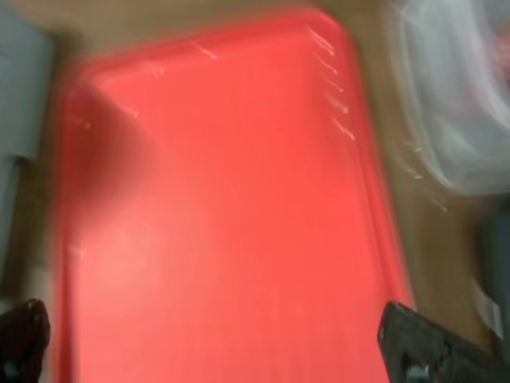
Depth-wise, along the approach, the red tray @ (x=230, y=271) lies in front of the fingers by 0.176m.
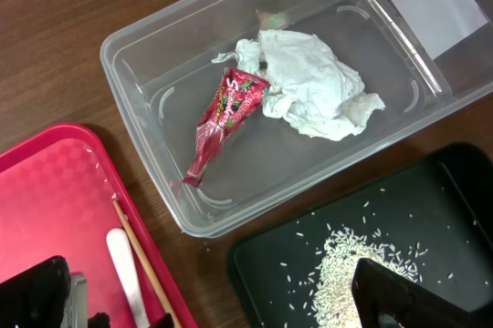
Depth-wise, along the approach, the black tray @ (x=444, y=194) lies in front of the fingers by 0.199m.
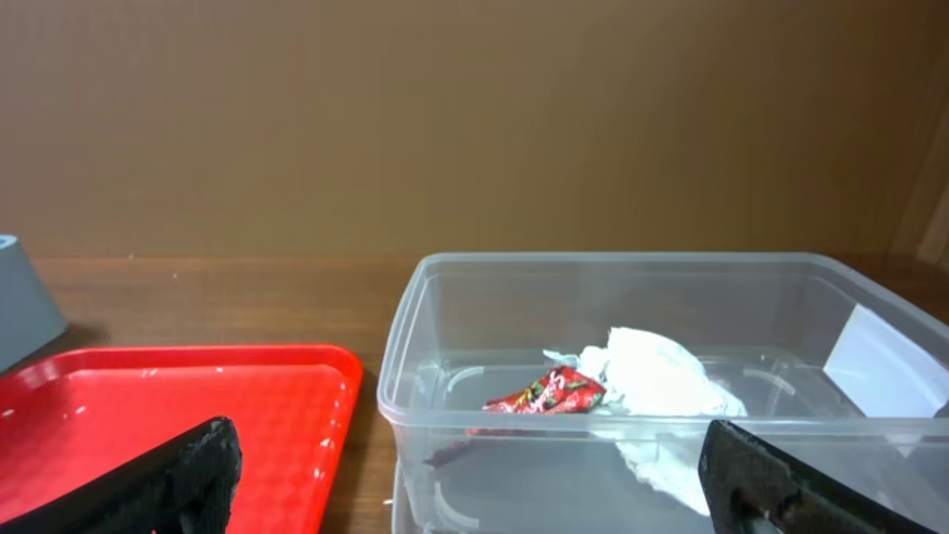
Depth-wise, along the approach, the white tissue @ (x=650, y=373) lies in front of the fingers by 0.185m.
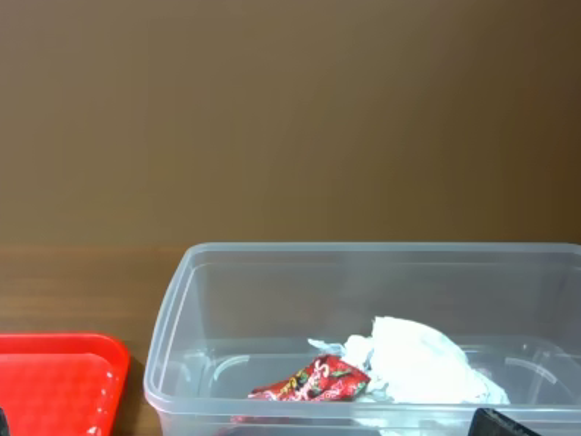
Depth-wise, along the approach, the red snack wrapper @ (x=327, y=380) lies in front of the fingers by 0.213m.
